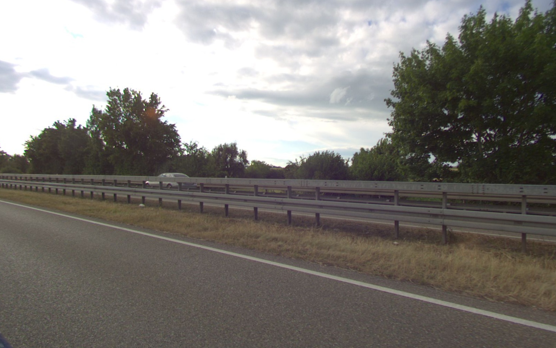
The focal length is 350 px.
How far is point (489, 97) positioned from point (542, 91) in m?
3.31

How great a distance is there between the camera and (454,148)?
62.2ft

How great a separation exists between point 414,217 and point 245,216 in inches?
222

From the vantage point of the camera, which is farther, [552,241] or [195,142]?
[195,142]

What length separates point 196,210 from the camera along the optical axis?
12.9 metres

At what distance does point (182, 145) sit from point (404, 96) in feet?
87.9

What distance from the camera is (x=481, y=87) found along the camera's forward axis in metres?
14.9

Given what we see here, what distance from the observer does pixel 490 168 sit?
57.0 ft

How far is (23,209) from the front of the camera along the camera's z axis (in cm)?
1306

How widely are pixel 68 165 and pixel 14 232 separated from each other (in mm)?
50173

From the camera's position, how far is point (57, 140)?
53.4 m

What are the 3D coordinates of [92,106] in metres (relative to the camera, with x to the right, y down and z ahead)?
(-23.71, -8.32, 43.67)

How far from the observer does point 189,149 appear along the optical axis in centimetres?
3424

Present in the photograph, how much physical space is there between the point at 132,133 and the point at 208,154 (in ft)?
26.1

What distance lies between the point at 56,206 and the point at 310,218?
10.5 m

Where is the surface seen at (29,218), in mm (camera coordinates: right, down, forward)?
(-7665, 1330, 10575)

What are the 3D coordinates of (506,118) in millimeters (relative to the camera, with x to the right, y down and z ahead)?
(11720, -2798, 18215)

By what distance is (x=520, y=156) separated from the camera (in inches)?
661

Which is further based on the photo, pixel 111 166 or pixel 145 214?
pixel 111 166

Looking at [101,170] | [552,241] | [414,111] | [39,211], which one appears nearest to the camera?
[552,241]

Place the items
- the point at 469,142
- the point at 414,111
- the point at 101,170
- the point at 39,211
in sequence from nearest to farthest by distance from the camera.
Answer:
the point at 39,211
the point at 414,111
the point at 469,142
the point at 101,170

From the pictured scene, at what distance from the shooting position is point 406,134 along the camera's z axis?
1937cm

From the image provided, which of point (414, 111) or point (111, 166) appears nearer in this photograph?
point (414, 111)
